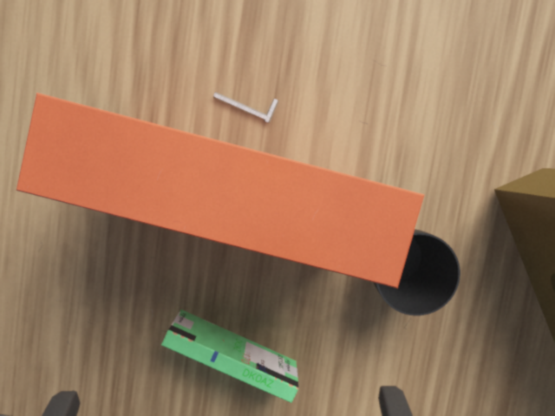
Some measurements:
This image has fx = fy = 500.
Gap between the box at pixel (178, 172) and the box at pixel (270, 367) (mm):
86 mm
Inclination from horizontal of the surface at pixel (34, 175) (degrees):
0 degrees
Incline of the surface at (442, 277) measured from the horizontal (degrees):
86 degrees
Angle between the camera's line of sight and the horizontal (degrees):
84 degrees
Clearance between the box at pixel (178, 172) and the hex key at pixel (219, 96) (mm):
23 mm
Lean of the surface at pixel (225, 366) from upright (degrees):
90 degrees
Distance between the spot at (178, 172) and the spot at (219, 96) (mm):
151 mm
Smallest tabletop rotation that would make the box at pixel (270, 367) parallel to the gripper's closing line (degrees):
26 degrees
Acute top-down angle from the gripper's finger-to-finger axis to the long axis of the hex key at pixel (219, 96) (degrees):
24 degrees
